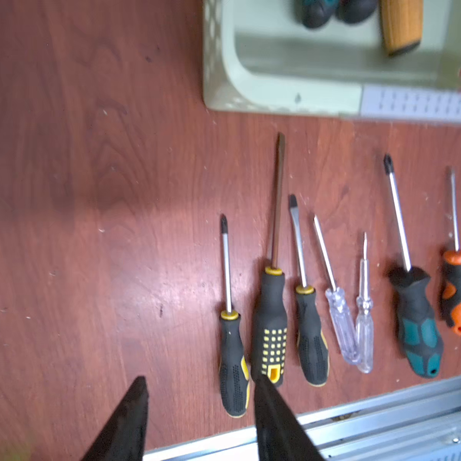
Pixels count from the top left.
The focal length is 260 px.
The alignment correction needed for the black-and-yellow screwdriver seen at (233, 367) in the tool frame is 0.02 m right and 0.10 m down.
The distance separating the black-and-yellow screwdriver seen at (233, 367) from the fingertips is 0.13 m.
